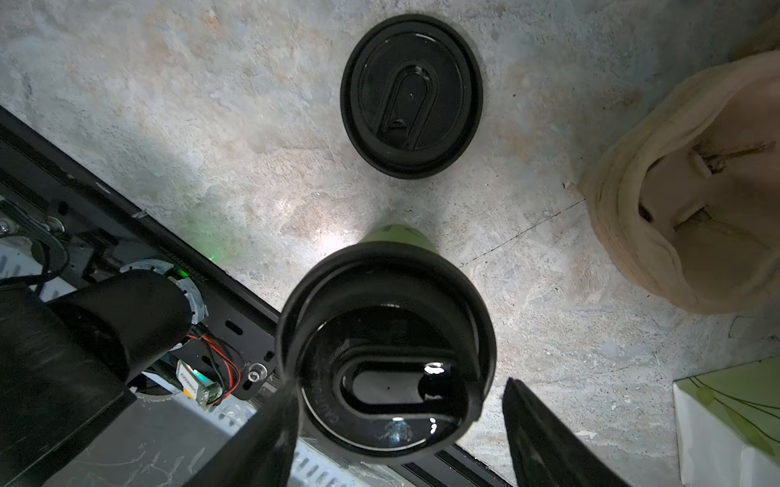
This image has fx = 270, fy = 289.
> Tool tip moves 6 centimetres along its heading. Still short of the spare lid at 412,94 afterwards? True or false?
true
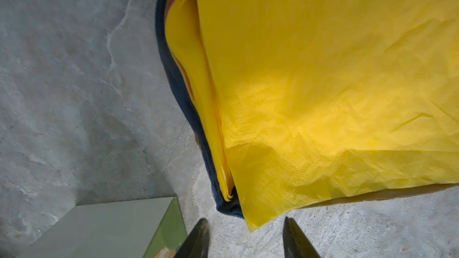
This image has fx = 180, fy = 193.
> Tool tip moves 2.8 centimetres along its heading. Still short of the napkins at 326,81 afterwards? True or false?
true
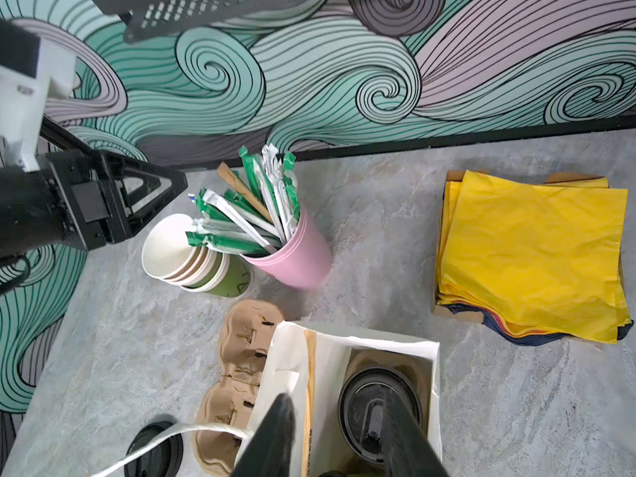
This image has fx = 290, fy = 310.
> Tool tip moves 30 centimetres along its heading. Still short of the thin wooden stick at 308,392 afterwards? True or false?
false
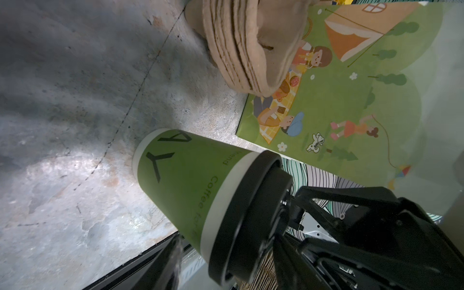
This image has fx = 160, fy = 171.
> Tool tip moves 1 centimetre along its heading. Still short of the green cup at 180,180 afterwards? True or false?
true
